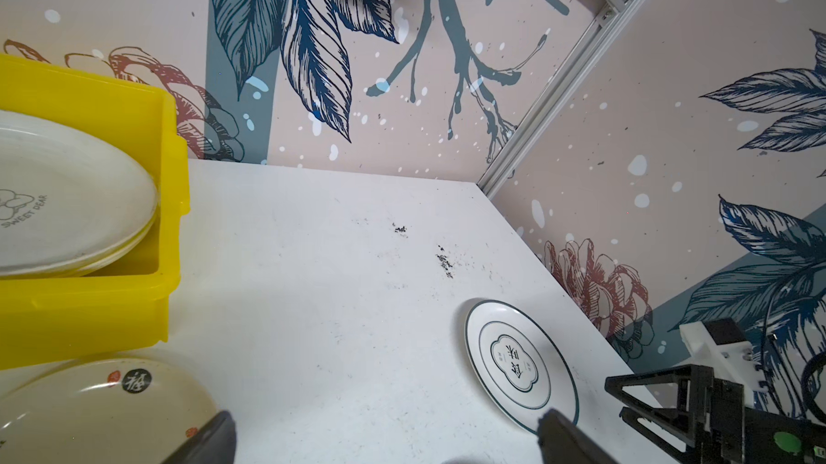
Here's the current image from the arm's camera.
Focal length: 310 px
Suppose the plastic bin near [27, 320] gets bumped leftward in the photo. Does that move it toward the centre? no
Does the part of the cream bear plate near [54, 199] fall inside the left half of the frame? yes
